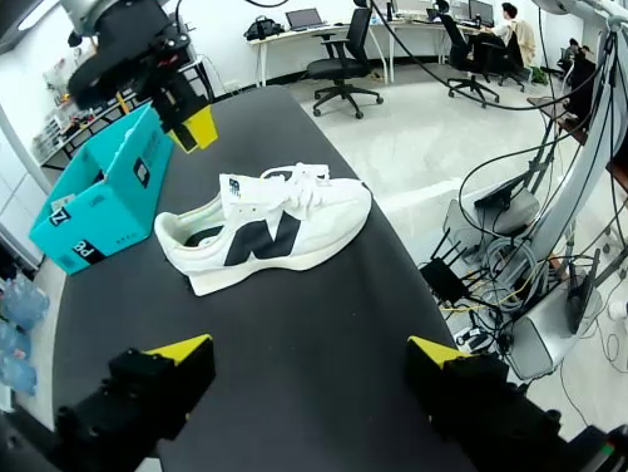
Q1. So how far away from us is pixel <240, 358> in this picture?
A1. about 28.6 centimeters

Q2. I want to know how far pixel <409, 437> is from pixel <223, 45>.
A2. about 346.3 centimeters

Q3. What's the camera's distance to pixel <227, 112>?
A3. about 76.4 centimeters

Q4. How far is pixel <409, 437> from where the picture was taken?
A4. about 20.2 centimeters

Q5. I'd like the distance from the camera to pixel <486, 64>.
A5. about 176.6 centimeters

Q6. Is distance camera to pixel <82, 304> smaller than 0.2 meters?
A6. nope

